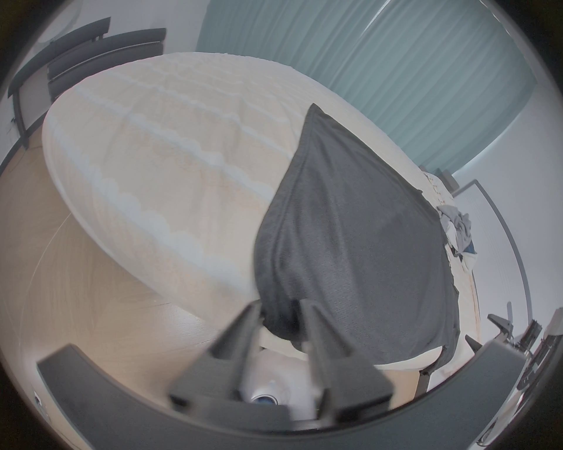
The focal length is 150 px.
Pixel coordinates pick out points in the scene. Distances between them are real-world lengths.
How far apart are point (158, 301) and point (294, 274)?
48.3 cm

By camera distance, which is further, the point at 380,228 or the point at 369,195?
the point at 369,195

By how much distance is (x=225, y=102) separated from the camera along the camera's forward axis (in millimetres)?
180

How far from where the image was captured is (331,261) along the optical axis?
13.0 centimetres

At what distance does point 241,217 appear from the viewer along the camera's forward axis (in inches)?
4.49

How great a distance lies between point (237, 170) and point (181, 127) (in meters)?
0.085

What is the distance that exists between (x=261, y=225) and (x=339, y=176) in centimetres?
14.1

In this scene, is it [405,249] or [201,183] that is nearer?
[201,183]

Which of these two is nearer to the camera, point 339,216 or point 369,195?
point 339,216

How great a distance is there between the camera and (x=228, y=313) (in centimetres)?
9.8

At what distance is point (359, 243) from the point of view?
15.8 cm

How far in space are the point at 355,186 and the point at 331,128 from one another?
0.549 feet

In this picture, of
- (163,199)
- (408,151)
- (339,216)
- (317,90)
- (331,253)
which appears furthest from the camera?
(408,151)

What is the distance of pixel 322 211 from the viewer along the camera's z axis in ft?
0.497

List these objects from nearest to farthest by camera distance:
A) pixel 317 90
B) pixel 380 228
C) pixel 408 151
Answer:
pixel 380 228
pixel 317 90
pixel 408 151

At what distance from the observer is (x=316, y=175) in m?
0.174

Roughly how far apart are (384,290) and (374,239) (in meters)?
0.063

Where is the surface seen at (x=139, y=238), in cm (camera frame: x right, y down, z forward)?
(-9.7, 0.9, 8.2)

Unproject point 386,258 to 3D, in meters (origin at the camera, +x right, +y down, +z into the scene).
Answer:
(0.137, 0.042, 0.169)

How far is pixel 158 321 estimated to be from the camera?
0.326 m

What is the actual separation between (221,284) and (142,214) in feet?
0.246

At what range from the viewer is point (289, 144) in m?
0.191

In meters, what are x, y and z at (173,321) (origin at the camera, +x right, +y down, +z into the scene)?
(-0.321, 0.289, 0.353)
